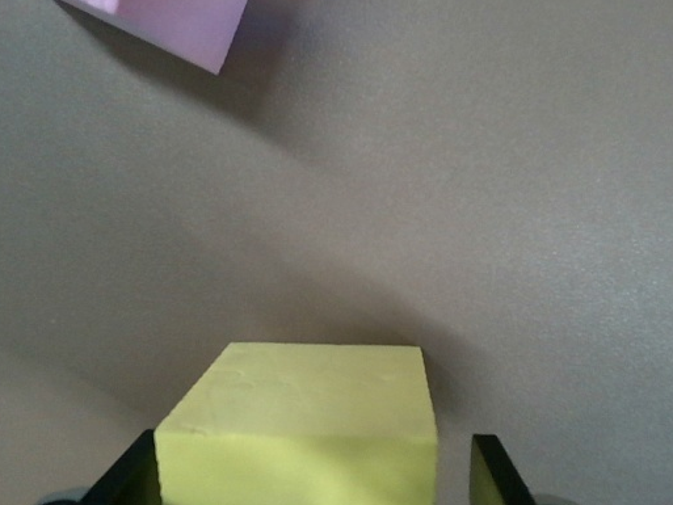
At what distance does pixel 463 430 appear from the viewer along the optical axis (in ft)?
0.551

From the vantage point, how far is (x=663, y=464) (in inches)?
6.41

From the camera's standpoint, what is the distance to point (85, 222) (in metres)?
0.171

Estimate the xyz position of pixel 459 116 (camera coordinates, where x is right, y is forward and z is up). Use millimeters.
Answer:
(37, 153, 41)

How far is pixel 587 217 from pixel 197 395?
12.4cm

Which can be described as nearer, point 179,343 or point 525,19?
point 525,19

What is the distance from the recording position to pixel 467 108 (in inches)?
5.98

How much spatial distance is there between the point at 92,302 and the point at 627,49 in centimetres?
18.6

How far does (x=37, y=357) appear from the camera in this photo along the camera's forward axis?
18.0 centimetres

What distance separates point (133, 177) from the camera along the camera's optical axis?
16.6 cm

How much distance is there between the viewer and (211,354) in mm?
173

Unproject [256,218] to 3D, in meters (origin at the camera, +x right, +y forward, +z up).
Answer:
(-0.025, 0.164, 0.011)

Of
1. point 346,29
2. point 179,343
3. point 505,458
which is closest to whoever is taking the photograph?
point 505,458

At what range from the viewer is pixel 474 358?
16.4 cm

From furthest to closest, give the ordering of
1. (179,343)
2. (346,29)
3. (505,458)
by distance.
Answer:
1. (179,343)
2. (346,29)
3. (505,458)

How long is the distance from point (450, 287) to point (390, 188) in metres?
0.037

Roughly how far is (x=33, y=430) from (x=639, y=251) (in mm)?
216

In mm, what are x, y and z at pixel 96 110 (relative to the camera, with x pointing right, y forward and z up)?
(-76, 164, 45)

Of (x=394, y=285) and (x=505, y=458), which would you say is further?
(x=394, y=285)

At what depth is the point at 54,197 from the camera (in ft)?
0.559

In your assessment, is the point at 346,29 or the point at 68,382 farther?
the point at 68,382

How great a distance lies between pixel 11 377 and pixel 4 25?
11.8 centimetres

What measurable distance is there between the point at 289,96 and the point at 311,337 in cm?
7.7
